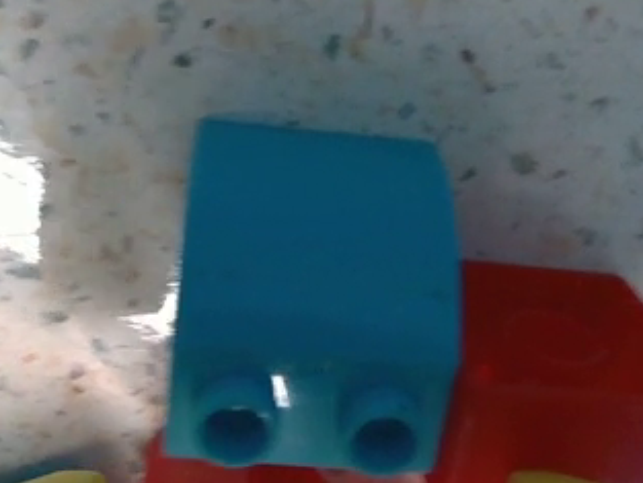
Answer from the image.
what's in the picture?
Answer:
A blue toy brick with two round studs sits by red plastic on a speckled surface, with bits of yellow at the bottom edge.
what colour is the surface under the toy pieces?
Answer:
pale, with darker speckles
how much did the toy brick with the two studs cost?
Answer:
can't tell from the photo
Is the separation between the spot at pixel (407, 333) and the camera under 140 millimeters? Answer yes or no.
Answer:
Yes.
